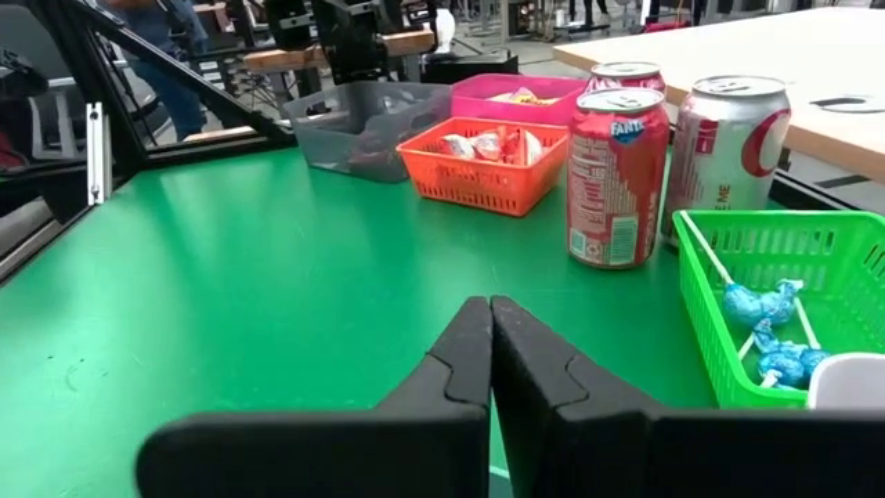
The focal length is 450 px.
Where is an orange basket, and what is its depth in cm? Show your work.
Position in the image: (499, 187)
Edge pixels: (403, 157), (557, 173)
Size in pixels = √((557 - 403)² + (173 - 157)²) = 155 px
Physical size ≈ 15.4 cm
Depth = focal length × physical size / size in pixels = 450 × 15.4 / 155 = 44.7 cm
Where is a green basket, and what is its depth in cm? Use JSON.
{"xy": [822, 248], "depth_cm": 28.2}
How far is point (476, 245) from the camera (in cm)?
38.1
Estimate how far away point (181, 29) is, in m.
1.934
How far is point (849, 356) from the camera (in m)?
0.152
